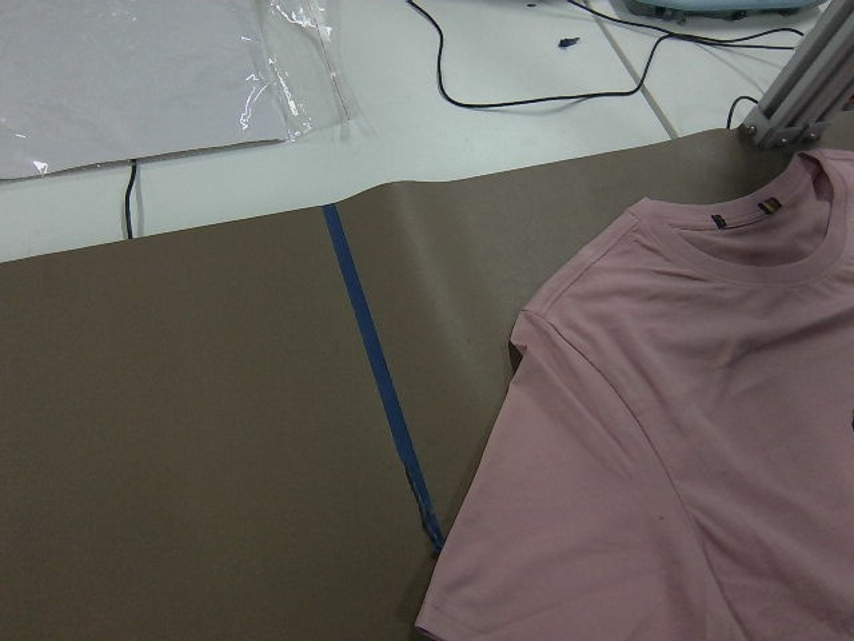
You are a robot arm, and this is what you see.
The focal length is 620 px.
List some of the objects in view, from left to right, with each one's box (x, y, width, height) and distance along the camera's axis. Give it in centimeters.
clear plastic bag: [0, 0, 348, 179], 61.9 cm
pink t-shirt: [418, 151, 436, 490], 39.3 cm

